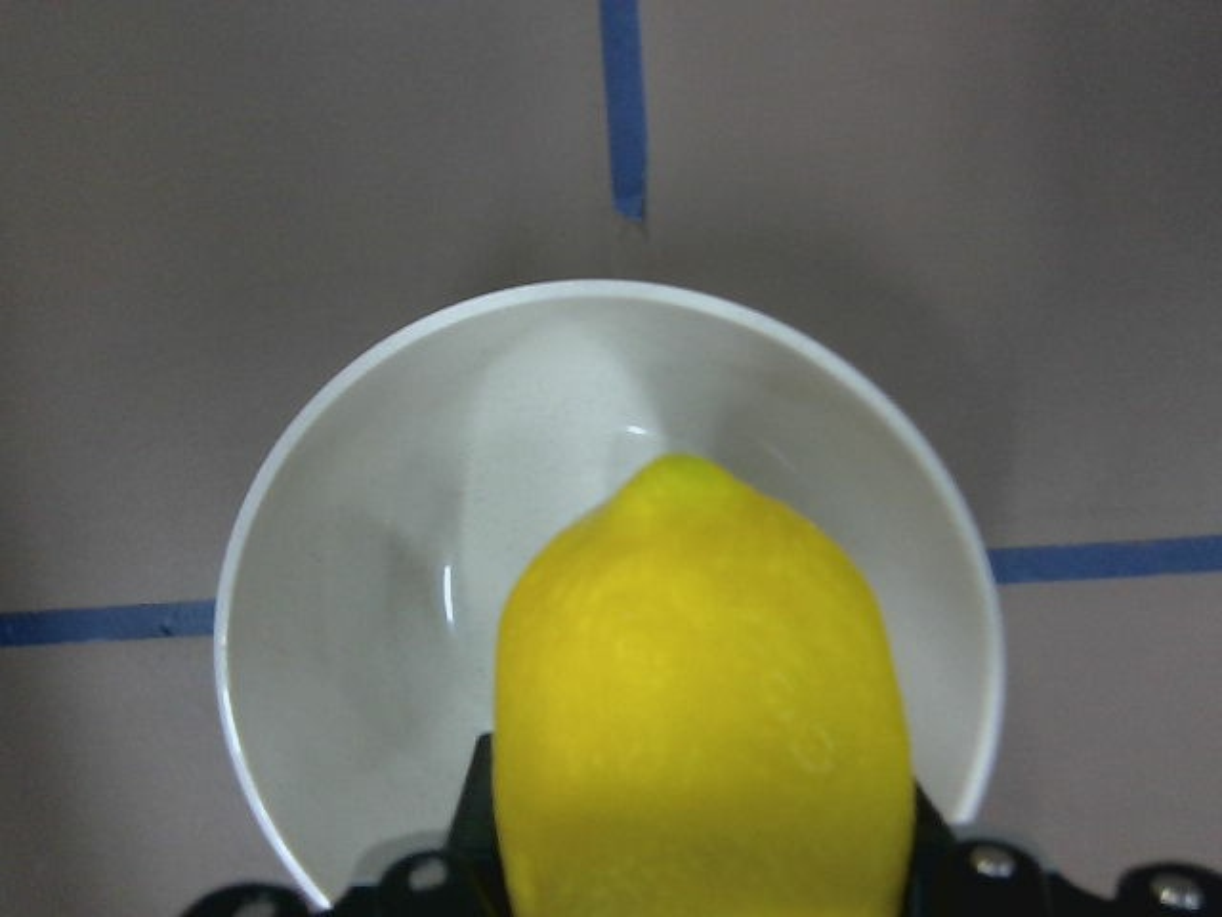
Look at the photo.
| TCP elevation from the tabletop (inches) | 3.2 |
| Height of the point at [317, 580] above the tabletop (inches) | 1.4 |
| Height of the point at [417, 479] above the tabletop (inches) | 0.6 |
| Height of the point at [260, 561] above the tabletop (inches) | 2.1 |
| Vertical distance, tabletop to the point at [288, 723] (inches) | 1.9 |
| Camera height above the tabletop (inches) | 9.1 |
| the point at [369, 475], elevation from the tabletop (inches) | 1.1 |
